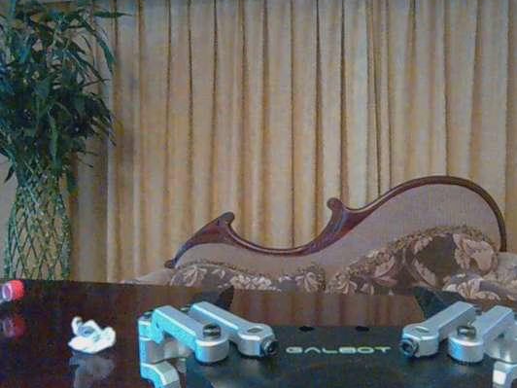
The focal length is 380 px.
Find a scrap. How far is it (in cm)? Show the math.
Location: (92, 335)
Edge pixels: (73, 334), (114, 343)
Size in pixels = √((114 - 73)² + (343 - 334)²) = 42 px
Real size ≈ 4.9 cm
Depth = focal length × real size / size in pixels = 380 × 4.9 / 42 = 44.3 cm
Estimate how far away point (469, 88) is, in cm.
231.9
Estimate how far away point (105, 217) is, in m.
2.684
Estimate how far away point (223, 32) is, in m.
2.530
